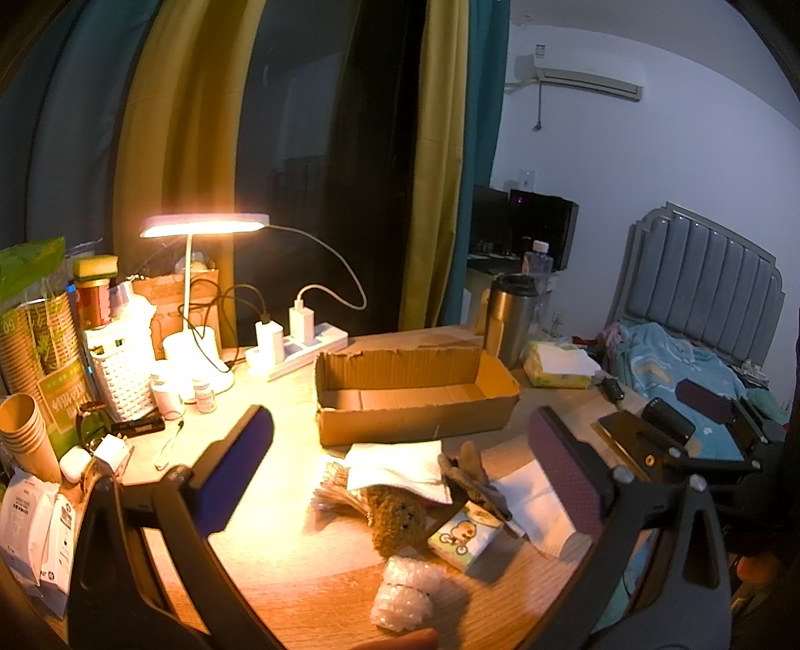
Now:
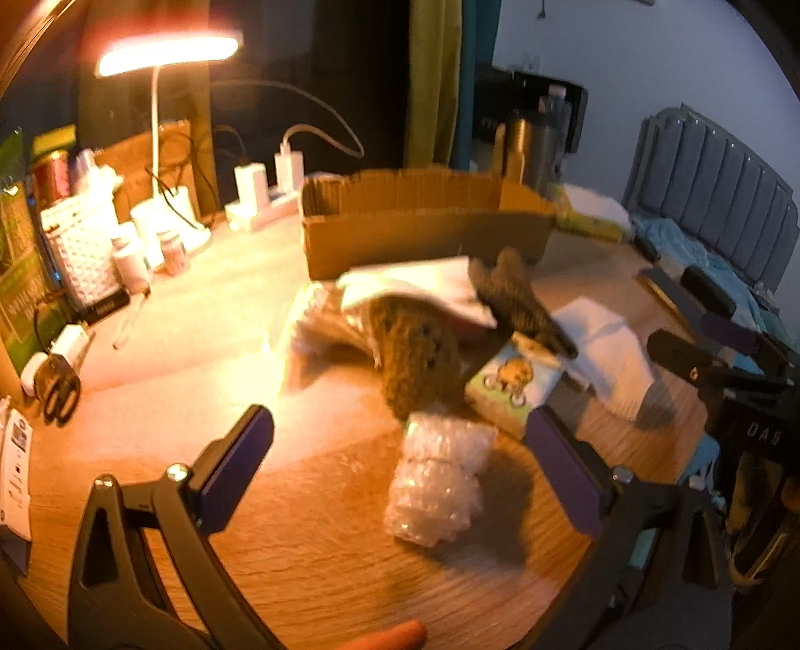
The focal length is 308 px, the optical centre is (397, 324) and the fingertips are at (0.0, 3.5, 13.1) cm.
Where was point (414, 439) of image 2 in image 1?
[391, 573]
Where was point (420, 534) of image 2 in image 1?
[392, 624]
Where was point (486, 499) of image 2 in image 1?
[434, 608]
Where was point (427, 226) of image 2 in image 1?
[412, 417]
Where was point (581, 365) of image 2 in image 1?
[519, 520]
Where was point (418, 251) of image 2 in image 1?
[404, 431]
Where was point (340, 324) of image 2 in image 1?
[345, 494]
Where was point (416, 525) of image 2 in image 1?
[389, 619]
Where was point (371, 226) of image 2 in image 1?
[369, 416]
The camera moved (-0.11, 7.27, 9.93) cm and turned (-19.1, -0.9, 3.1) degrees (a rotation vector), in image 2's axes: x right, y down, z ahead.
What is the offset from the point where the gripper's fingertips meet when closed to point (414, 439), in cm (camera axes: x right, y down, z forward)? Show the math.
Match in image 1: (391, 573)
Lens distortion: too large to triangulate
Depth ≈ 14.7 cm
Right of the camera ≈ 0.8 cm
Down from the camera ≈ 5.8 cm
From the fingertips = (right, down, depth) - fingertips = (0.8, 5.8, 14.7) - (0.0, 3.5, 13.1) = (0.8, 2.3, 1.6) cm
Would closing now pinch that exact spot? no
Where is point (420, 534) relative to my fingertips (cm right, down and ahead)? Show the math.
Match in image 1: (392, 624)
Lens distortion: too large to triangulate
Depth ≈ 11.6 cm
Right of the camera ≈ 1.1 cm
Down from the camera ≈ 9.6 cm
From the fingertips = (right, down, depth) - fingertips = (1.1, 9.6, 11.6) - (0.0, 3.5, 13.1) = (1.1, 6.1, -1.5) cm
Would closing now pinch that exact spot? no
